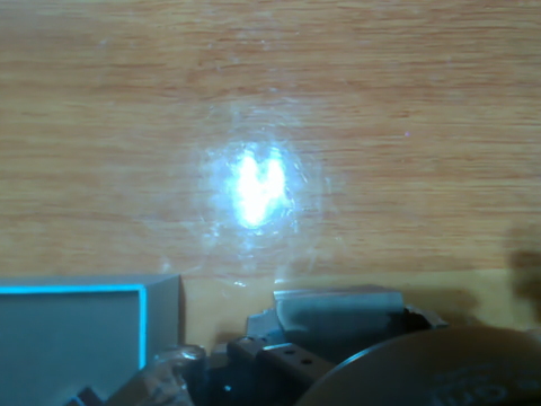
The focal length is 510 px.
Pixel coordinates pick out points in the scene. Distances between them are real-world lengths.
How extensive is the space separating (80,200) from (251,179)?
93mm

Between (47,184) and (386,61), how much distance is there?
193 millimetres

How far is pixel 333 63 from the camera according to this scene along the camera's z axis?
276 millimetres

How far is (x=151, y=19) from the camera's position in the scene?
27.9 centimetres

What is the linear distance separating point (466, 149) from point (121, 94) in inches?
7.33

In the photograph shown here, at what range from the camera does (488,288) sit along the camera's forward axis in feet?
0.873

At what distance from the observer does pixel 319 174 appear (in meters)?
0.271

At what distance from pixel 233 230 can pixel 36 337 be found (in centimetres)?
11.7

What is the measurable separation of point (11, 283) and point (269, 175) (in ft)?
0.440

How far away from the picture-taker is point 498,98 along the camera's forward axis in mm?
274

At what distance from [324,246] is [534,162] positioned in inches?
4.60

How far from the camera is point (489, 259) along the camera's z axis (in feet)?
0.877

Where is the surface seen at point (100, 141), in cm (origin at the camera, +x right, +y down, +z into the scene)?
(-9.2, -3.3, 27.4)

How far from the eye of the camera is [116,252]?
0.269 metres

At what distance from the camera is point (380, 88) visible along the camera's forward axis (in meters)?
0.275

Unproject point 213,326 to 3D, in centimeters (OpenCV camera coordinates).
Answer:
(-3.0, 6.4, 26.5)

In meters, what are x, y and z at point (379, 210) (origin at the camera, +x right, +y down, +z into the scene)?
(0.057, 0.004, 0.270)

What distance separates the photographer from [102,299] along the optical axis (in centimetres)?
26.4
